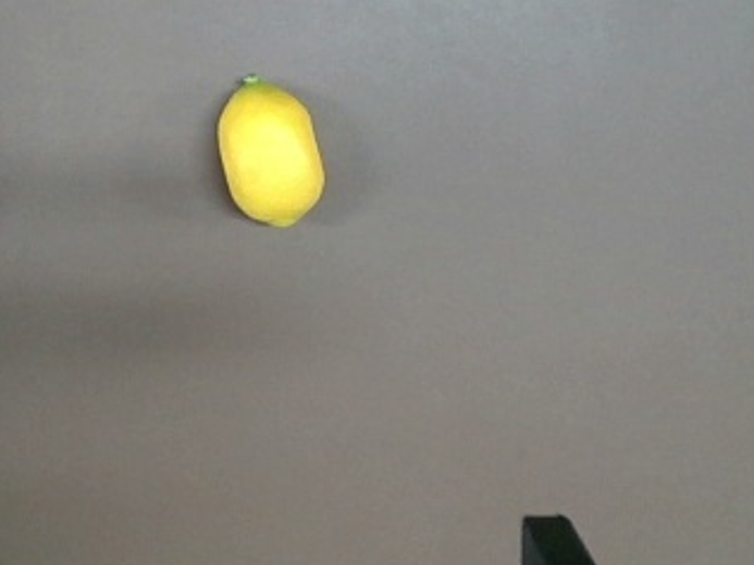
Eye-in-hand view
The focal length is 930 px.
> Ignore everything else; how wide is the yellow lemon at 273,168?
55 mm
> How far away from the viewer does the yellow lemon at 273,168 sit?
542 mm
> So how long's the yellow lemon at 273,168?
94 mm
